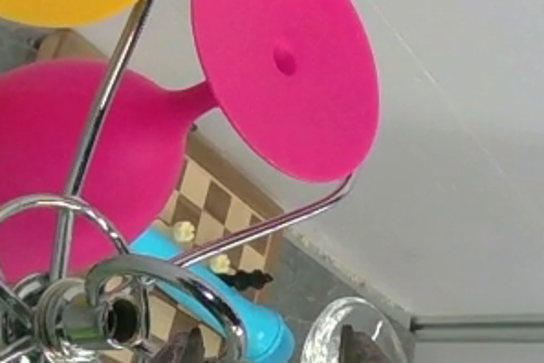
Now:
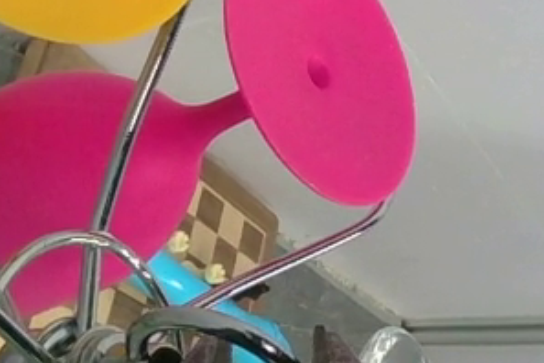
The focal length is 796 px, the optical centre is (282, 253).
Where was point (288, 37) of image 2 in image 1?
[254, 26]
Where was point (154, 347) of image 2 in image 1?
[112, 296]
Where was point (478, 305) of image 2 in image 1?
[486, 302]
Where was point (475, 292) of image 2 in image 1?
[482, 289]
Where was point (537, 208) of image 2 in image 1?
[539, 204]
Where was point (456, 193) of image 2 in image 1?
[460, 189]
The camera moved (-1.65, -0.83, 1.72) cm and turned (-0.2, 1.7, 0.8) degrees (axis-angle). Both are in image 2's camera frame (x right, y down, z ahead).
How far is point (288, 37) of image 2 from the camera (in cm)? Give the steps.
Match in image 1: (254, 26)
Lens distortion: small
Without the rotation = (254, 26) rotated by (0.2, -1.7, -0.8) degrees = (227, 23)
Disparity in x = 227 − 288 = -61 px
Pixels from centre = 227 − 282 = -55 px
Depth = (focal length × move right − pixels from centre × move ahead) / disparity = (796 × (-1.65) − (-55) × 1.72) / (-61) = (-1313.4 − (-94.6)) / (-61) = -1218.8 / (-61) = 20.0 cm
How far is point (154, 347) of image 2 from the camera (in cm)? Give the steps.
Match in image 1: (112, 296)
Lens distortion: small
Without the rotation = (112, 296) rotated by (0.2, -1.7, -0.8) degrees = (88, 296)
Disparity in x = 88 − 154 = -66 px
Pixels from centre = 88 − 282 = -194 px
Depth = (focal length × move right − pixels from centre × move ahead) / disparity = (796 × (-1.65) − (-194) × 1.72) / (-66) = (-1313.4 − (-333.68)) / (-66) = -979.72 / (-66) = 14.8 cm
